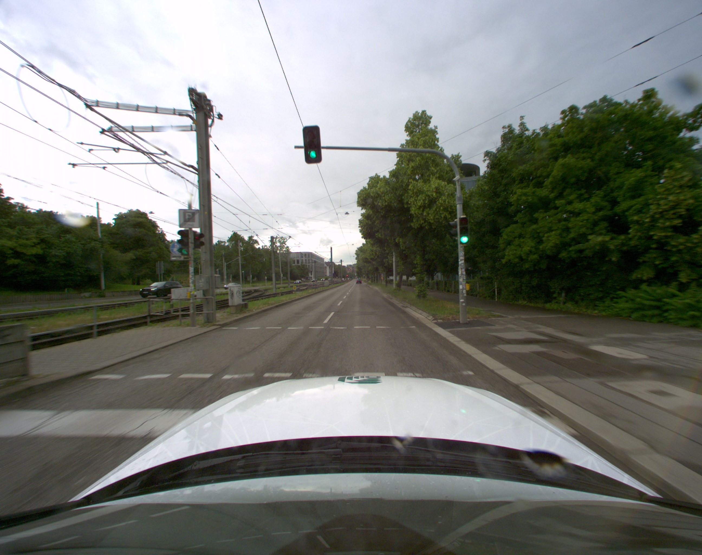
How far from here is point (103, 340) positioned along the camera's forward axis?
6.60 meters

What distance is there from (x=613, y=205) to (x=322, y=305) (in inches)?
526

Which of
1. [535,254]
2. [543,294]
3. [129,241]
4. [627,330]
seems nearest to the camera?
[627,330]

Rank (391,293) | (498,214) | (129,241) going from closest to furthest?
(498,214) < (391,293) < (129,241)

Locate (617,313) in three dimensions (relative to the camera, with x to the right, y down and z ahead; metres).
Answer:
(8.27, 1.17, 8.31)

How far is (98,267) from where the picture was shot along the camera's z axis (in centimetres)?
3077

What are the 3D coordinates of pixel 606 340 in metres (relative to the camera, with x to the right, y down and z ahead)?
(5.13, 1.31, 5.38)

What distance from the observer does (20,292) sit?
2317 centimetres

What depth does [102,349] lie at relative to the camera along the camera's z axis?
18.7 ft

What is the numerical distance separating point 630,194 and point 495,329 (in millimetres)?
6335

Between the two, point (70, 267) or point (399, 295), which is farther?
point (70, 267)

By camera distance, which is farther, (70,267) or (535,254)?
(70,267)

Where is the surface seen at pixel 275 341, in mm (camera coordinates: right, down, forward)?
(-1970, 1572, 6400)

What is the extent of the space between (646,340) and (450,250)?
750 inches

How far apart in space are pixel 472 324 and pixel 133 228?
55670 millimetres

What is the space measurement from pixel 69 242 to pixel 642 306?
40995 mm

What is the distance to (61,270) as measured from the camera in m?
25.8

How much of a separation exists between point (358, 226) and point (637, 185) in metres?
12.8

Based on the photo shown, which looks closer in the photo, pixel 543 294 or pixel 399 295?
pixel 543 294

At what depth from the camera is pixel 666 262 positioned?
7.22 metres

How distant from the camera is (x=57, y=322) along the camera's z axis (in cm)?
1000

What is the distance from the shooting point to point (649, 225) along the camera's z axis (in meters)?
7.59

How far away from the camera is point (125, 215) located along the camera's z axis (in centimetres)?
5030
